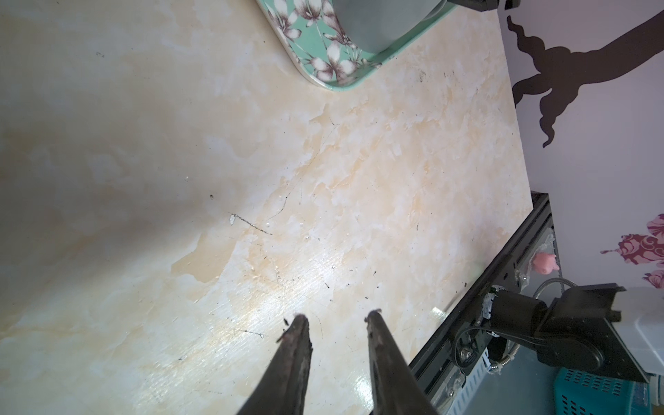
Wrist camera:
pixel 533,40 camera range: 440 millimetres
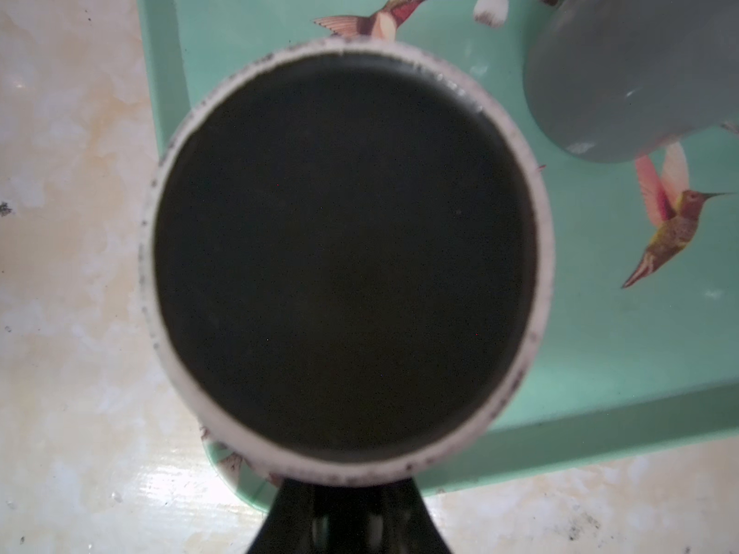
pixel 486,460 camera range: 150 millimetres
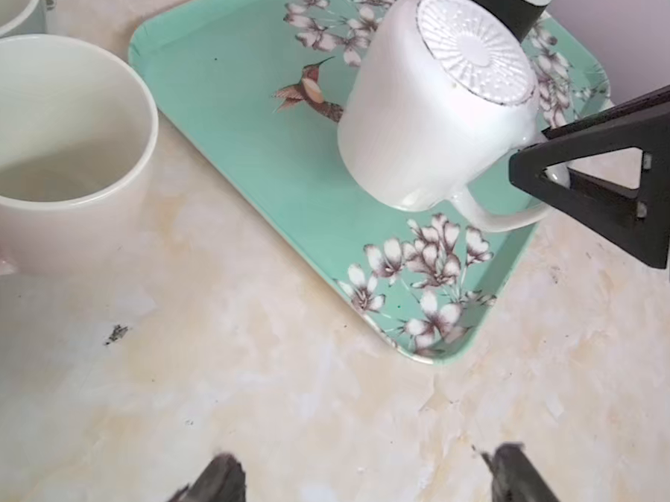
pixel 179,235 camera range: 314 millimetres
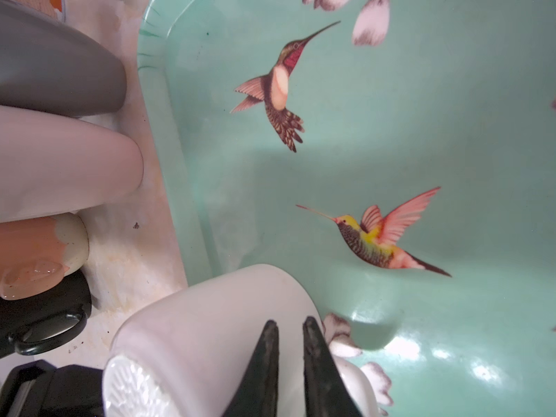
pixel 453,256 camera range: 105 millimetres
